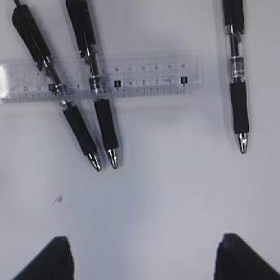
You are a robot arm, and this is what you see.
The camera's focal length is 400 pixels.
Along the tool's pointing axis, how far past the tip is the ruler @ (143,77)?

203 mm.

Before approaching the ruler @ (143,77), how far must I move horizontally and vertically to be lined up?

6 mm right / 8 mm up.

